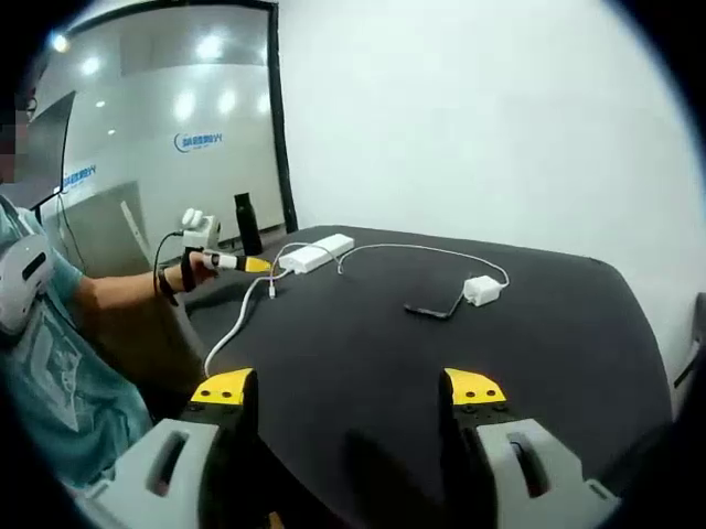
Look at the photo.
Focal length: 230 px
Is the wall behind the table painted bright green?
No, the wall is white.
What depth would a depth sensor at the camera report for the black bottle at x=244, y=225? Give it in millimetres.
about 695 mm
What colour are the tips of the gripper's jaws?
Yellow.
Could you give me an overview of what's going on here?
A dark table stands against a plain wall, with a power strip, a cable and a small charger lying on it. At the left, a person in a teal T-shirt is holding a gripper-like device near the cable. A glass panel with blue lettering is behind them, and two gripper jaws show at the bottom of the view.
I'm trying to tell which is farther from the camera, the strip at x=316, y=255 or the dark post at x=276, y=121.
the dark post
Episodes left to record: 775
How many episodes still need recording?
775 episodes.
